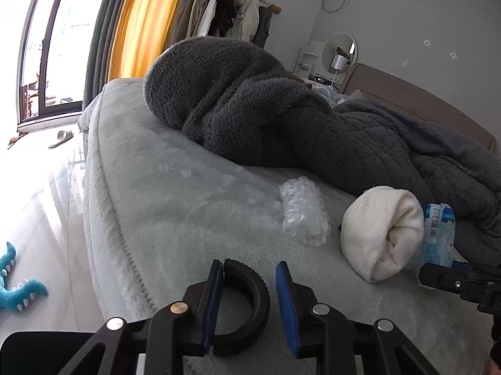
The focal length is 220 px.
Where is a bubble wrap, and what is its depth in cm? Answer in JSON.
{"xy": [303, 212], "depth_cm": 15.3}
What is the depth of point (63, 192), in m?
0.709
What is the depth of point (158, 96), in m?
0.267
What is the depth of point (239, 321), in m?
0.104
